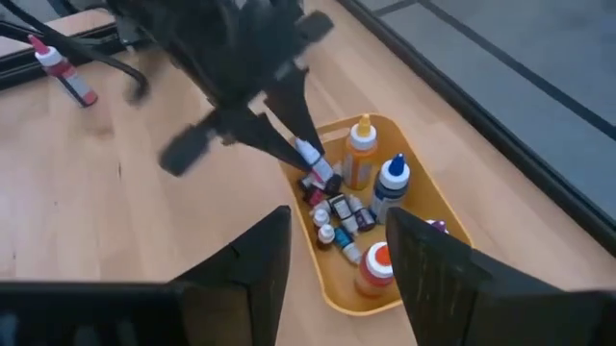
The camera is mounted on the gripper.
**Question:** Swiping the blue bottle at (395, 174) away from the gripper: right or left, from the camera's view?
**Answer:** Right.

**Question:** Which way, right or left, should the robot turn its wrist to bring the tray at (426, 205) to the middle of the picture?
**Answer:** Right.

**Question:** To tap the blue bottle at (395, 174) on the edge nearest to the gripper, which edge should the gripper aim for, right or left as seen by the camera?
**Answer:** Left.

